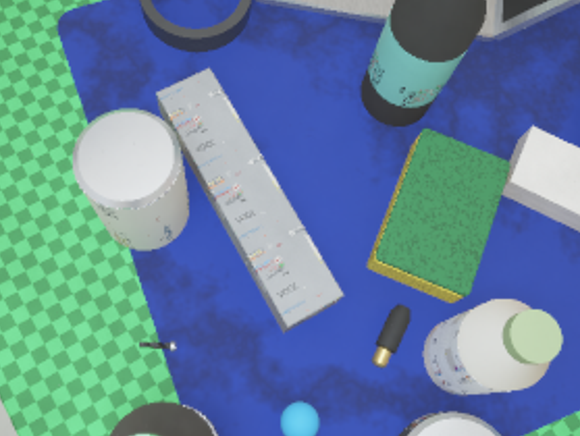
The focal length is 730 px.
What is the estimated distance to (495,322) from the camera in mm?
441

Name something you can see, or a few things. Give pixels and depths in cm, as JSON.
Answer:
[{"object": "ball", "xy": [300, 422], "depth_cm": 50.6}, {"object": "sponge", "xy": [439, 216], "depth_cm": 54.0}, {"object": "box", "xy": [248, 200], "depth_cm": 53.1}]

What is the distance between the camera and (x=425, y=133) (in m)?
0.557

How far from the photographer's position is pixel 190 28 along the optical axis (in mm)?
607

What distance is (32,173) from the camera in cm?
56.3

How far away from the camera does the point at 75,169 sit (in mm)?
443

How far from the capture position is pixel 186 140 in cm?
53.9
